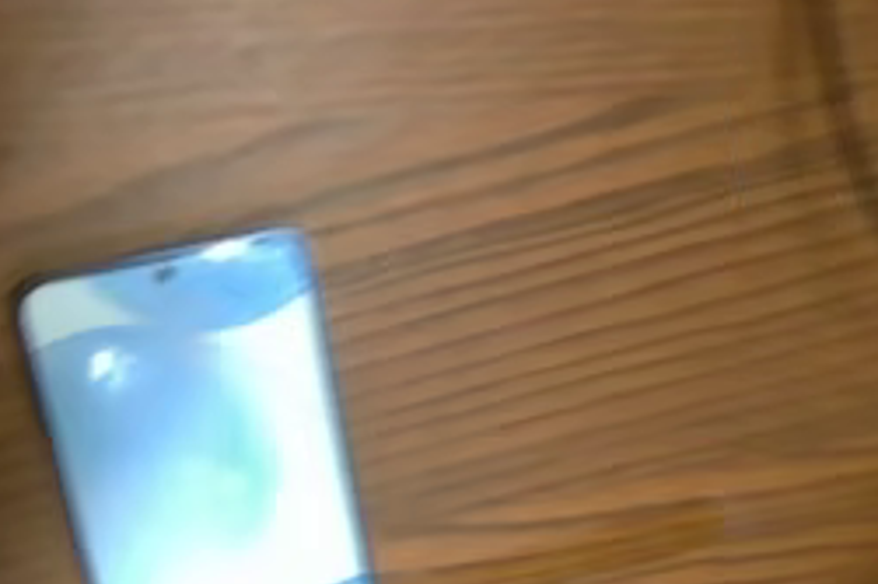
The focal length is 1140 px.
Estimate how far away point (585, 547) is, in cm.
36.4
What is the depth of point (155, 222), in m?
0.298
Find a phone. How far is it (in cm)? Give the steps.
Location: (176, 354)
Edge pixels: (83, 554), (352, 490)
Span in the image = √((352 − 83)² + (554 − 490)²) = 277 px
Actual span ≈ 7.4 cm
Depth = focal length × actual span / span in the image = 1140 × 7.4 / 277 = 30.5 cm
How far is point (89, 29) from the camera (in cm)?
28.3
